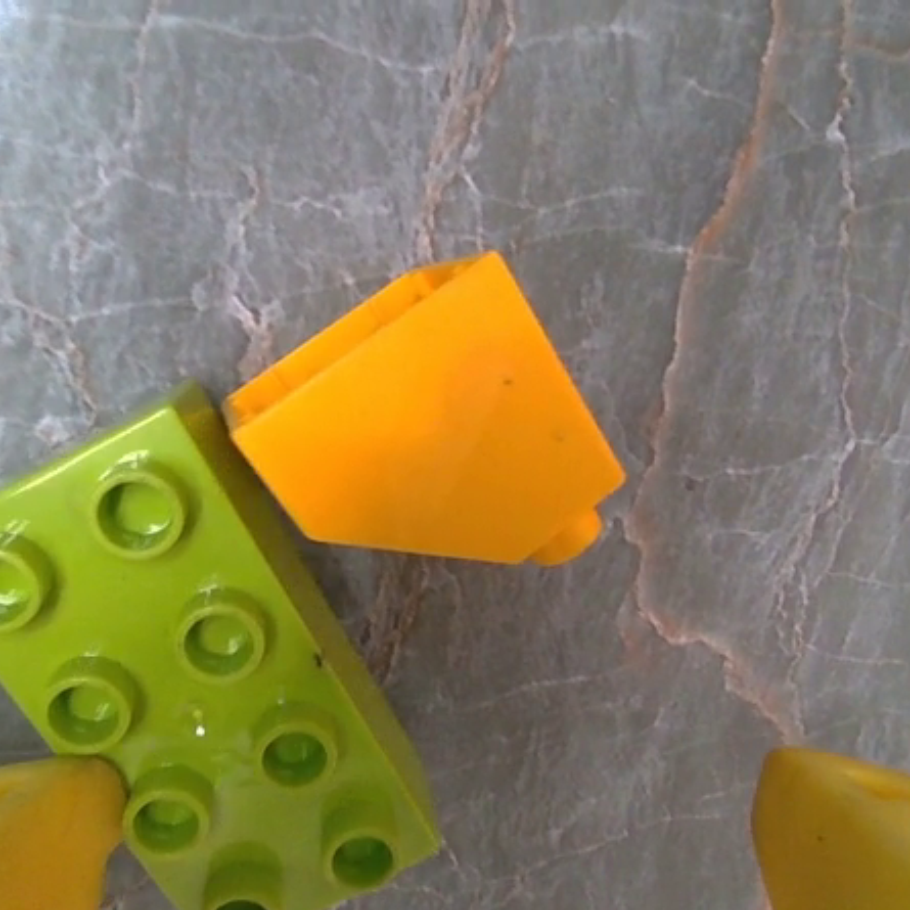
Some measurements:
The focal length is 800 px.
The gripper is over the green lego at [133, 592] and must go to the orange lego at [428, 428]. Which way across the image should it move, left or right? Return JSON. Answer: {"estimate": "right"}
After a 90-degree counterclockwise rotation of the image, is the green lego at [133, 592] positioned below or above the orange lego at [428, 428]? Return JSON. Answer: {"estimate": "below"}
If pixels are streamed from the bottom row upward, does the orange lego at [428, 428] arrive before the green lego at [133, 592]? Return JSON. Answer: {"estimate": "no"}
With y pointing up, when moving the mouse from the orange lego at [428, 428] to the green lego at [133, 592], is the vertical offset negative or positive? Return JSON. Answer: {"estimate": "negative"}
